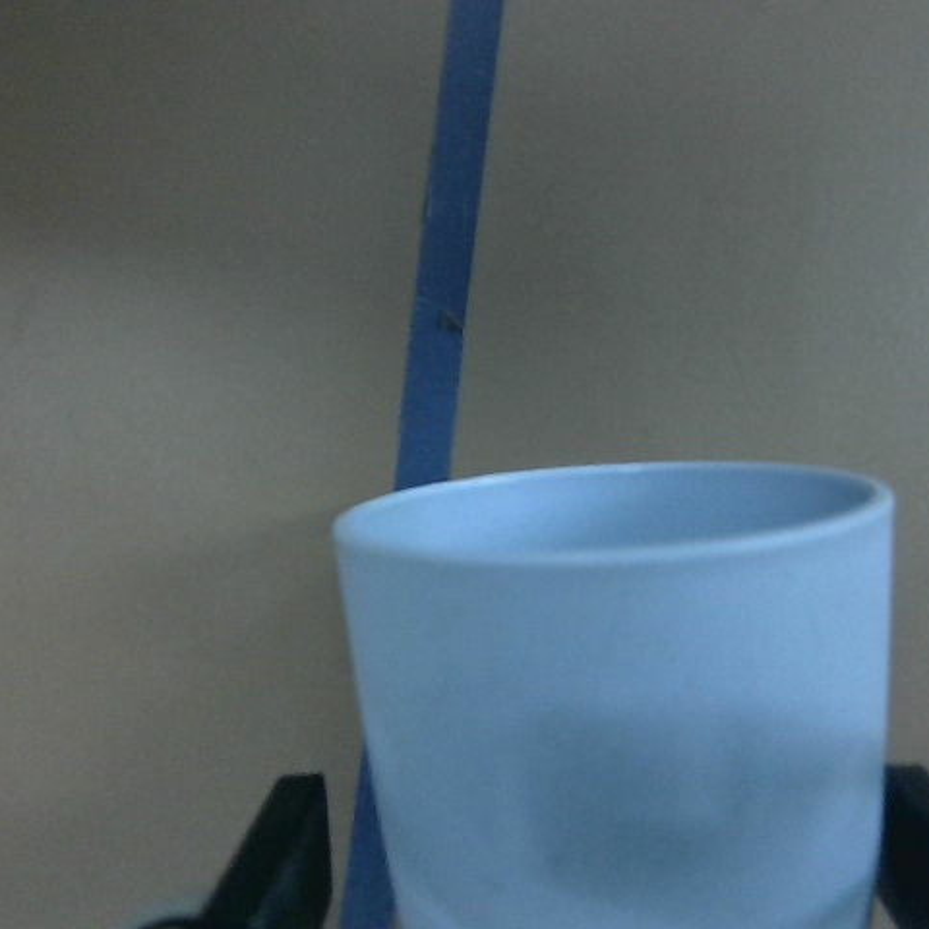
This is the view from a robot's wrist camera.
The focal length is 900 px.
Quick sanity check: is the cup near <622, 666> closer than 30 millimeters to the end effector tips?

nope

